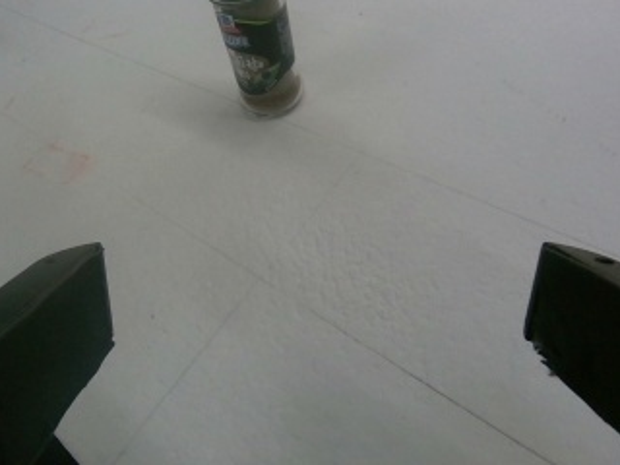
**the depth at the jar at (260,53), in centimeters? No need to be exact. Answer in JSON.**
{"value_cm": 22}

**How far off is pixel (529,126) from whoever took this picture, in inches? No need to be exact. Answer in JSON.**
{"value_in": 9}

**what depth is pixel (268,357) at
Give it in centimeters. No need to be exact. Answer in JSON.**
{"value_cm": 18}

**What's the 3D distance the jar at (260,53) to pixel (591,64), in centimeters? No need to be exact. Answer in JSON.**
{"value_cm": 19}

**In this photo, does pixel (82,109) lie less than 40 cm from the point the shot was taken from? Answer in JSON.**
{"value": true}

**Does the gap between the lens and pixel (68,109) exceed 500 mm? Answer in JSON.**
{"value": false}

